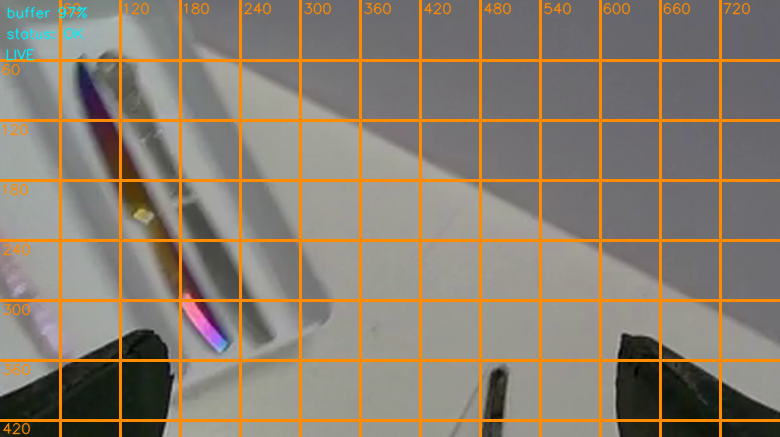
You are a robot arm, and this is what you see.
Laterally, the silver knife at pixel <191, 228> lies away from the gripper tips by 14 centimeters to the left.
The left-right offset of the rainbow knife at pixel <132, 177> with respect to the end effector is 18 centimeters to the left.
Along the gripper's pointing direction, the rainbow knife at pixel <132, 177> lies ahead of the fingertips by 28 centimeters.
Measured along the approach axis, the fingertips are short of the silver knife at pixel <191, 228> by 26 centimeters.
